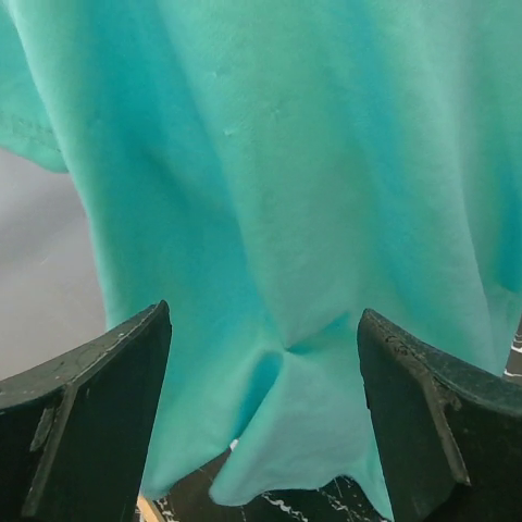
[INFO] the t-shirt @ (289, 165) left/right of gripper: right
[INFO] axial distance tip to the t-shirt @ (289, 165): 5.8 centimetres
